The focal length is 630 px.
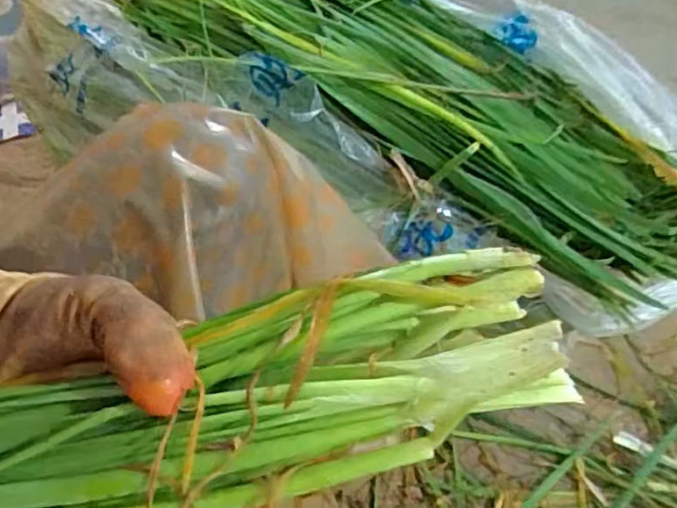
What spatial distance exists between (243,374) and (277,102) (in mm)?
302

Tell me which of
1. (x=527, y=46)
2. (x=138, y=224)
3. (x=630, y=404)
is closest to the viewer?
(x=138, y=224)

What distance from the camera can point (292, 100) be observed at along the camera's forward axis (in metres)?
0.457

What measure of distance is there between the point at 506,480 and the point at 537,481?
0.031 metres

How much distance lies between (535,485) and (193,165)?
0.535m

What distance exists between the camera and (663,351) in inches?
29.62

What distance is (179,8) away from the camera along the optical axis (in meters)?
0.490

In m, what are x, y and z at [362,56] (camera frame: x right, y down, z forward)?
(0.018, -0.155, 0.489)

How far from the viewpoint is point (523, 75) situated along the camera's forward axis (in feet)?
1.822

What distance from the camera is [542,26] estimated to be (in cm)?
53.8

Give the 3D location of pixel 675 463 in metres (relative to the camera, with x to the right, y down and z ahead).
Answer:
(0.342, 0.213, 0.670)

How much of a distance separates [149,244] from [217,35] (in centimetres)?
27.0

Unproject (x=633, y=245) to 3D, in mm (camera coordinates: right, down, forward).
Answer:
(198, -6, 436)

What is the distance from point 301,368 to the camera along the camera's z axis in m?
0.191

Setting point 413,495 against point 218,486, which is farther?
point 413,495

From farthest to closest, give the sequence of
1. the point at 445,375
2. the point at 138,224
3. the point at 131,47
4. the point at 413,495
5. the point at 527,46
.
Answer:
the point at 413,495 > the point at 527,46 > the point at 131,47 > the point at 138,224 > the point at 445,375

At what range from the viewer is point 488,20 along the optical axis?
58.4cm

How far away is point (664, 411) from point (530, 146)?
0.396 m

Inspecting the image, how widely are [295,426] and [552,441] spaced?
1.874 feet

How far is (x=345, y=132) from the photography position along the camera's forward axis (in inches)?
17.83

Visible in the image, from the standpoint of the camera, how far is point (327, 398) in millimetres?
185

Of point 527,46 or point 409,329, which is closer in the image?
point 409,329

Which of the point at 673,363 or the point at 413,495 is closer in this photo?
the point at 413,495
